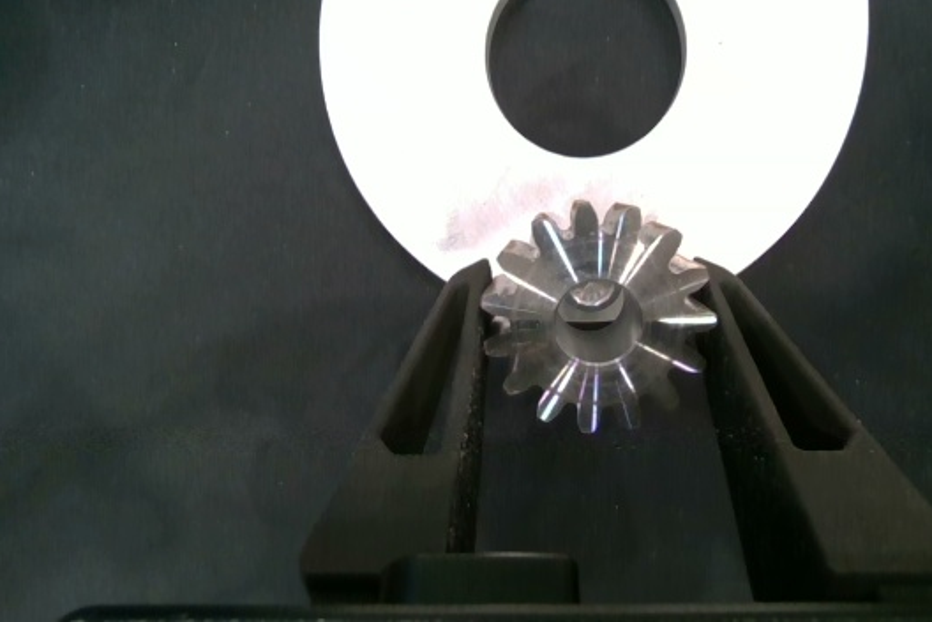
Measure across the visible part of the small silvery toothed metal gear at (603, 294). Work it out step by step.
Actual span ≈ 3.8 cm
Opposite edges: (572, 403), (629, 206)
Span in pixels = √((629 - 572)² + (403 - 206)²) = 205 px
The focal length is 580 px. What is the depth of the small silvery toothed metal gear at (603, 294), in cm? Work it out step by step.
Distance from the camera = focal length × actual span / span in pixels = 580 × 3.8 / 205 = 10.8 cm
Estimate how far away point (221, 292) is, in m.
0.169
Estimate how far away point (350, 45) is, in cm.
14.4
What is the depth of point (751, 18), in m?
0.135
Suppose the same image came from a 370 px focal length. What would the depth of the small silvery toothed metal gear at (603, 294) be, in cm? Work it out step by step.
Distance from the camera = focal length × actual span / span in pixels = 370 × 3.8 / 205 = 6.9 cm
